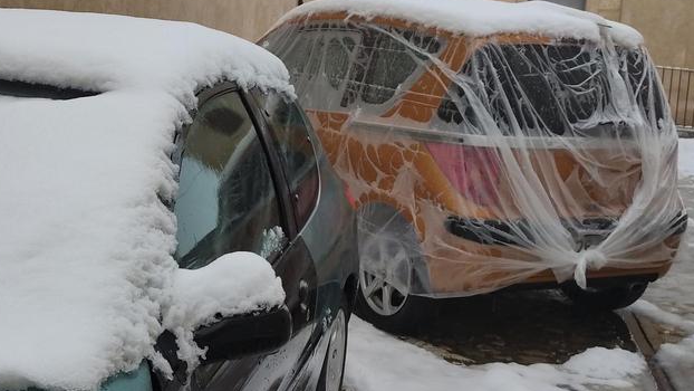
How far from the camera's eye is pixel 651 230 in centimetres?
516

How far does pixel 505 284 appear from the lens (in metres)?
4.79

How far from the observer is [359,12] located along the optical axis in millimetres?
5458

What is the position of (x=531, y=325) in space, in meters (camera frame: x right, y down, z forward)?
(1.03, 0.73, 5.54)

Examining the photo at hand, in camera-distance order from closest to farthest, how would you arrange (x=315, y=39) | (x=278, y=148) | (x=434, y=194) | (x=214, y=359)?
(x=214, y=359)
(x=278, y=148)
(x=434, y=194)
(x=315, y=39)

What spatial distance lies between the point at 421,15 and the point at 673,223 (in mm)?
1758

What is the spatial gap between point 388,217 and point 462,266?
45 centimetres

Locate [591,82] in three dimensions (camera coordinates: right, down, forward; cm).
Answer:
(126, -59, 514)

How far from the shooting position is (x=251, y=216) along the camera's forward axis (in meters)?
2.57

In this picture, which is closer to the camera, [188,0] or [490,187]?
[490,187]

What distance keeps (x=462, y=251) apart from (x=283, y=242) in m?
2.01

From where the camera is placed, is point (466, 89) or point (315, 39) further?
point (315, 39)

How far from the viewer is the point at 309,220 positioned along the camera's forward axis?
311 centimetres

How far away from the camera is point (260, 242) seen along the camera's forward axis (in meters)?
2.57

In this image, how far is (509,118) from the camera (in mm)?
4846

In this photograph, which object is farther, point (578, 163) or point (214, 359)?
point (578, 163)

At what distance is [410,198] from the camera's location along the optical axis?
4.74 metres

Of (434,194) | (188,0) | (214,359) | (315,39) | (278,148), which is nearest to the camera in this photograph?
(214,359)

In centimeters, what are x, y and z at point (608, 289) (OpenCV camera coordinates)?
(153, 56, 585)

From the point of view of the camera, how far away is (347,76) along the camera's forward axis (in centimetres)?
531

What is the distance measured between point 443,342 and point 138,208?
11.2ft

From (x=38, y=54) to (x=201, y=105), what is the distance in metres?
0.43

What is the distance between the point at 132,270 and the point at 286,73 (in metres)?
1.74
